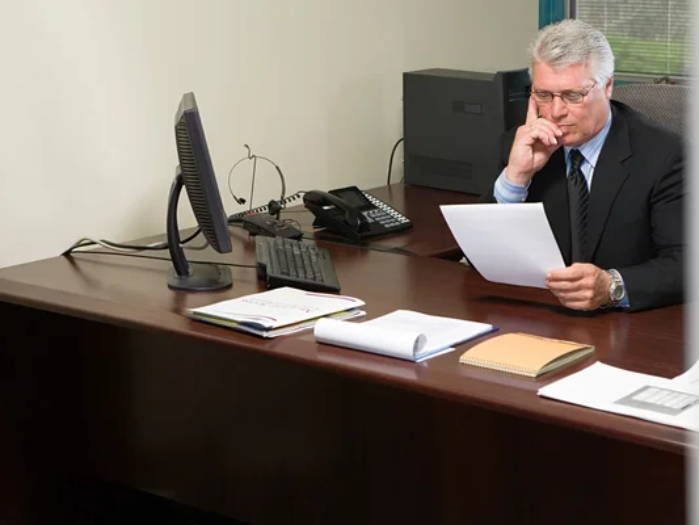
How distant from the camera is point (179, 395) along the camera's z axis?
2.26 meters

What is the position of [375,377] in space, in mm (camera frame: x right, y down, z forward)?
(39, 169, 1543)

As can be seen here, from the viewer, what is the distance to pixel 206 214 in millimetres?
1990

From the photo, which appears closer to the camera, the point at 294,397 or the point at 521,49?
the point at 294,397

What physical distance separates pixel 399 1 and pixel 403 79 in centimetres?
29

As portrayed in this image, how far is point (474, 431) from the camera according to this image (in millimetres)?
1821

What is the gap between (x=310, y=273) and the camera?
2103mm

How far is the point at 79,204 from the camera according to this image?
2.58 m

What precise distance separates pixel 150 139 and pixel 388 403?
1.13m

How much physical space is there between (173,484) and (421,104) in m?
1.46

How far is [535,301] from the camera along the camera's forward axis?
1.95 meters

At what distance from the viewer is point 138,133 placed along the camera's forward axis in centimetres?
269

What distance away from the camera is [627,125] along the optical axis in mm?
2225

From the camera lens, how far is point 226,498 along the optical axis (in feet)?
7.29

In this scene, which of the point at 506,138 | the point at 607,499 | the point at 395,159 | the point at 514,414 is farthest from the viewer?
the point at 395,159

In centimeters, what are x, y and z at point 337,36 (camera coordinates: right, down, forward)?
(-4, -69, 319)

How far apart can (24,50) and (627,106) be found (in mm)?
1364

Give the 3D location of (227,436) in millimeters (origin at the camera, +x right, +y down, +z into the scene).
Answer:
(-255, 363, 2200)

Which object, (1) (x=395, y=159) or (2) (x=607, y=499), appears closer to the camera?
(2) (x=607, y=499)

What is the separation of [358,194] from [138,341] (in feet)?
2.50

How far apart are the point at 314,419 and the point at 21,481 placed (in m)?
0.75

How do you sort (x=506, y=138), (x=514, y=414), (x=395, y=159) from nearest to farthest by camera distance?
1. (x=514, y=414)
2. (x=506, y=138)
3. (x=395, y=159)

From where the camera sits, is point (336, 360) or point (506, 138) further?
point (506, 138)
